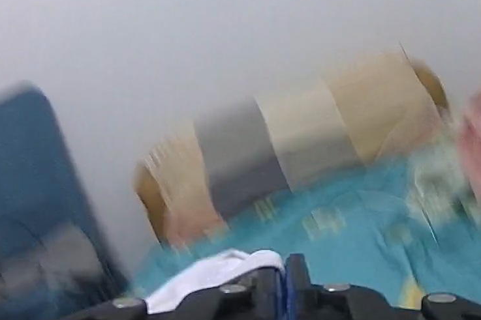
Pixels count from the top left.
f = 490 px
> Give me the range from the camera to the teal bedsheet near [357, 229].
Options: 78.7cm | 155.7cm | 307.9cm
78.7cm
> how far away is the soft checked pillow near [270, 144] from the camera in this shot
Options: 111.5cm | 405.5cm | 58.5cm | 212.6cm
111.5cm
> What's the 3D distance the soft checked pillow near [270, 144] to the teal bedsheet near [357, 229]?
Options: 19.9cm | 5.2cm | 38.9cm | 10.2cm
38.9cm
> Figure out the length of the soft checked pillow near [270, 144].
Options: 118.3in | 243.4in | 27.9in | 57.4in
27.9in
